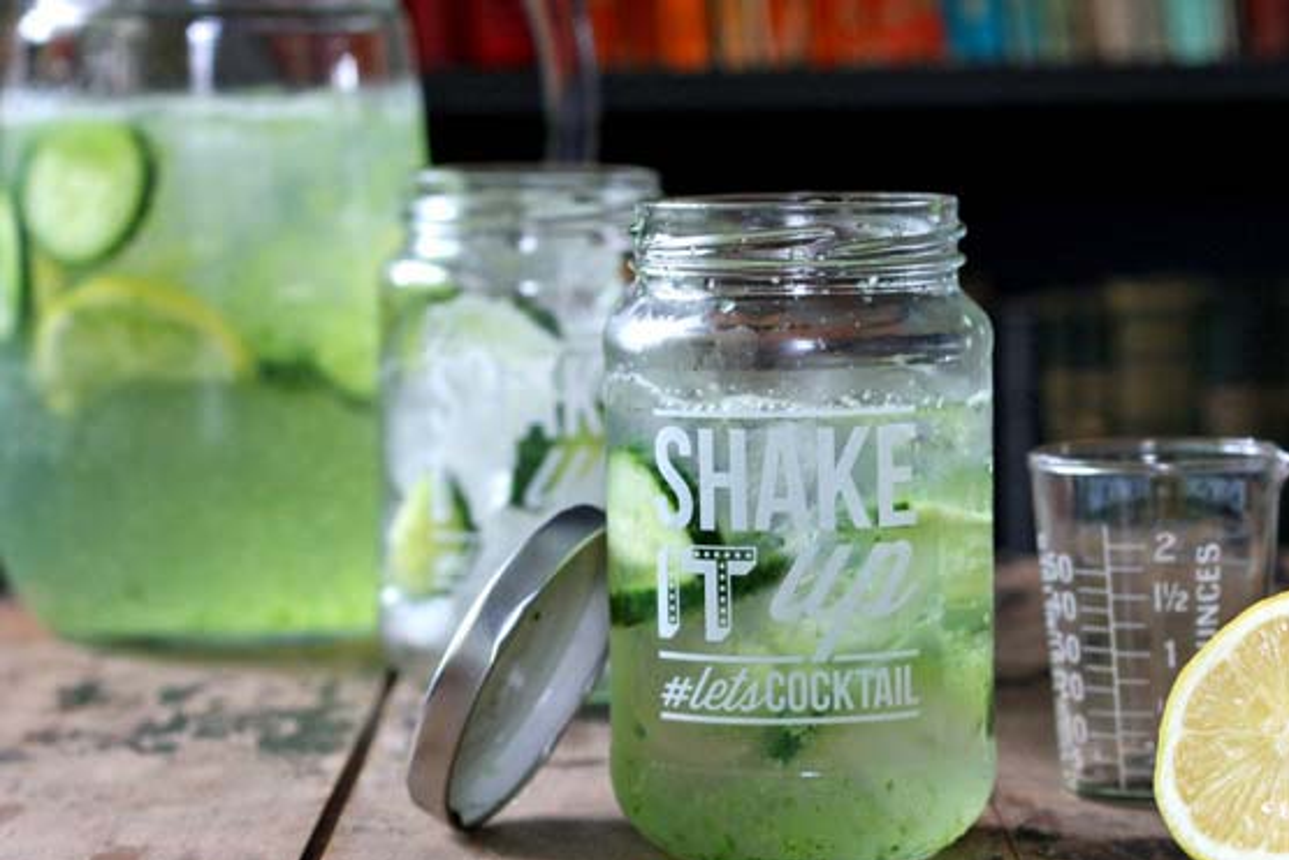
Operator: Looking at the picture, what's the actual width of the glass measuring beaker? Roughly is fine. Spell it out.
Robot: Five centimetres
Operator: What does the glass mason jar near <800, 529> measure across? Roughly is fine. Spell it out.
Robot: Seven centimetres
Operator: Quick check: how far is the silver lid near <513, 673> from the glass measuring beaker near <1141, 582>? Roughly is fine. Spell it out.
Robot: Fourteen centimetres
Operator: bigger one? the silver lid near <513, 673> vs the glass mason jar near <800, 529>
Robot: The glass mason jar
